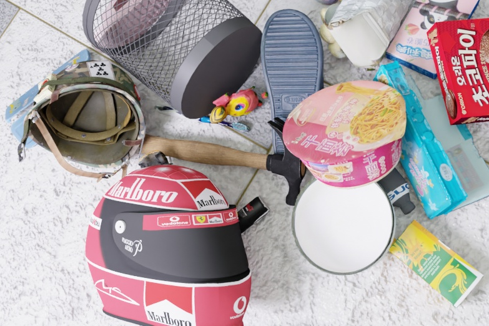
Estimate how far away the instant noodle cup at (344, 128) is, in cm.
83.4
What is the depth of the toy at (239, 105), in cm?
96.6
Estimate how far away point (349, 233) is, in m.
0.814
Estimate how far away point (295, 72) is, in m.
0.907
